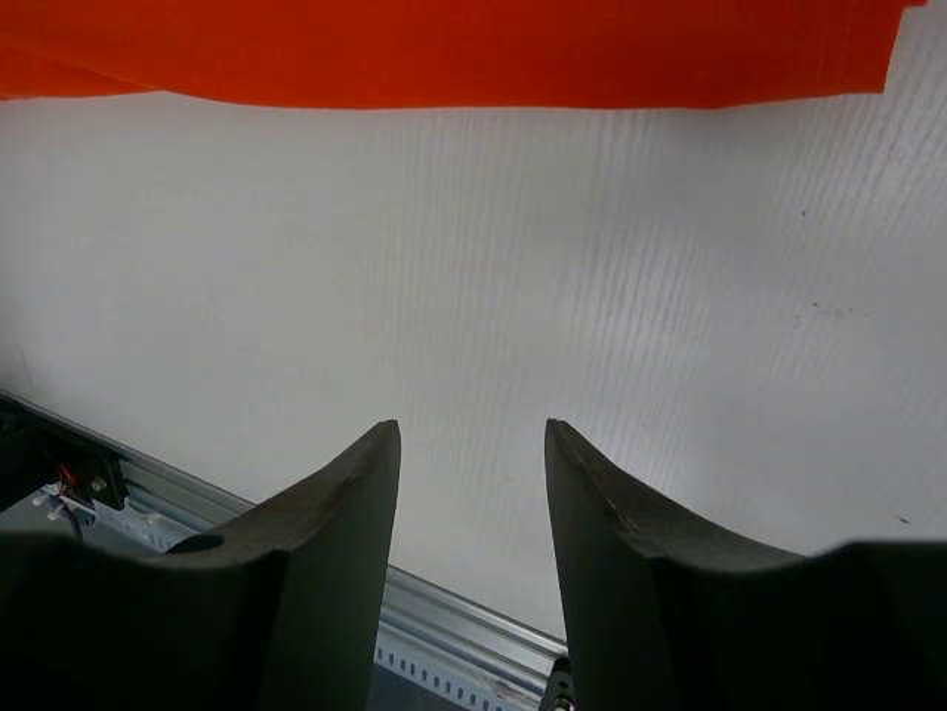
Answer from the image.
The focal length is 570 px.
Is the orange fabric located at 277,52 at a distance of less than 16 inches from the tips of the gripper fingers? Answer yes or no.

Yes

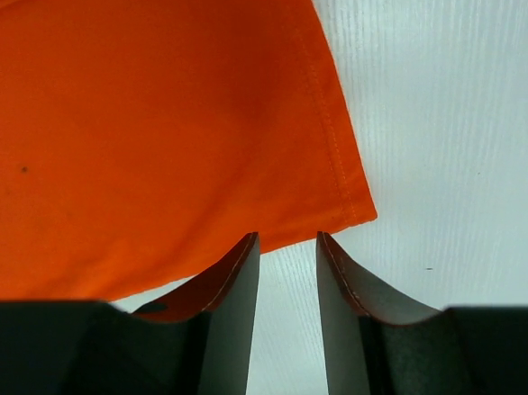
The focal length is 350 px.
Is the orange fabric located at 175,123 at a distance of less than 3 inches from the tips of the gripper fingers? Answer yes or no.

No

